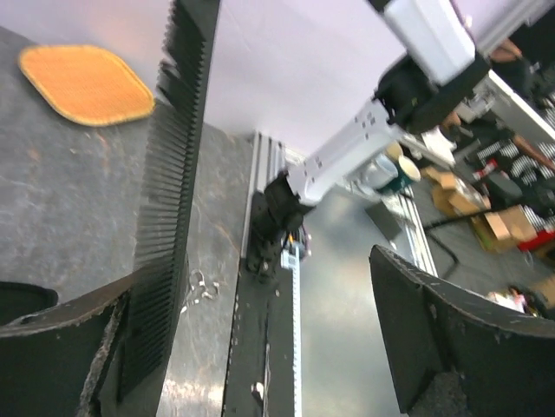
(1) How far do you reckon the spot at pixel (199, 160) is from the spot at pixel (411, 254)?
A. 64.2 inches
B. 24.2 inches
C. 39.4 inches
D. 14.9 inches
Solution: B
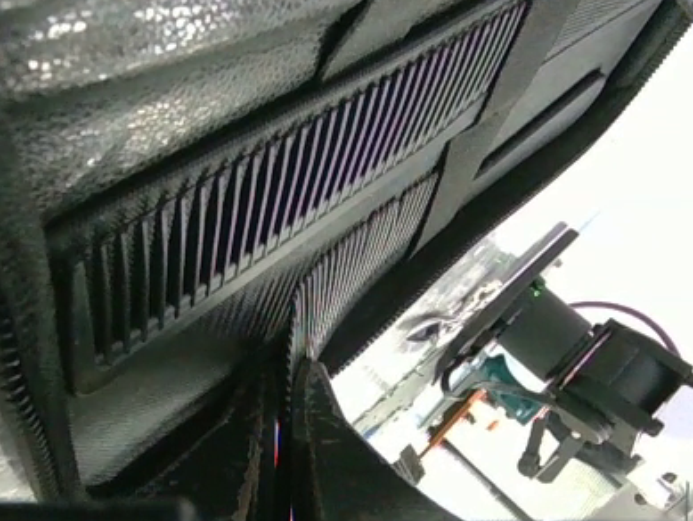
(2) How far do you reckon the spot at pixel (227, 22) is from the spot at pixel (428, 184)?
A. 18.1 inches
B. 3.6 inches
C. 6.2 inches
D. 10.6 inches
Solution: B
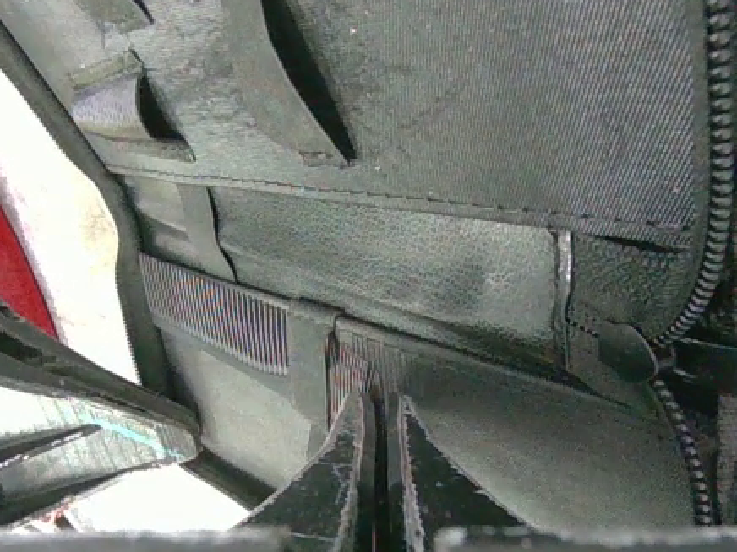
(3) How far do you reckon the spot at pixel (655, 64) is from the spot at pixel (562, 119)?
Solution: 0.7 inches.
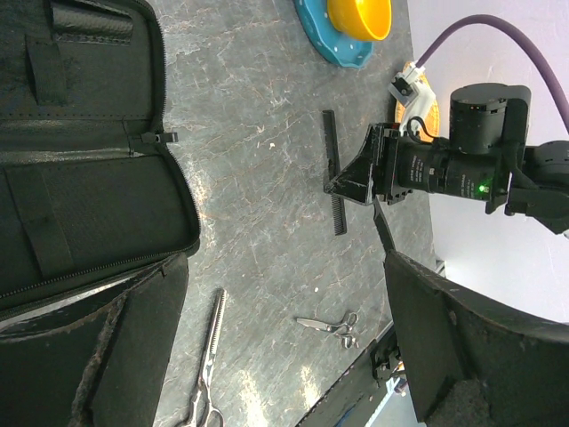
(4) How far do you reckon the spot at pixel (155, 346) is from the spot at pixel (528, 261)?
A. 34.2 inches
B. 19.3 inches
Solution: A
